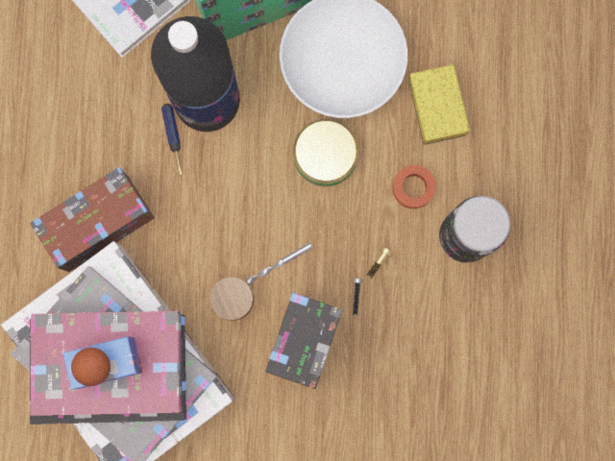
Estimate the camera's range to pixel 424,202. Reply in plain English.
Along the camera's viewing axis, pixel 424,202 is 1.51 m out.
If I drew a straight line from the box at 304,341 to the bottle at 196,72, how long would it be? Reply in plain English.
The real-world distance between the box at 304,341 and the bottle at 196,72 is approximately 0.33 m.
Given the bolt at 380,261 and the bottle at 196,72, return the one farther from the camera. Reply in plain English.
Measured from the camera, the farther of the bolt at 380,261 and the bottle at 196,72 is the bolt.
Could you work out the distance between pixel 274,267 and the bolt at 380,261? Reply in plain English.
Measured in 3D, the distance from pixel 274,267 to the bolt at 380,261 is 0.14 m.
From the camera, how far is the box at 304,341? Reply in plain English.
From where the picture was taken, the box at 304,341 is about 1.35 m away.
Pixel 436,93 — depth? Reply in plain English.
Looking through the camera, pixel 436,93 is about 1.52 m away.
Depth of pixel 84,395 from the viewer? Reply in plain English.
The distance from the camera to pixel 84,395 comes out to 1.35 m.
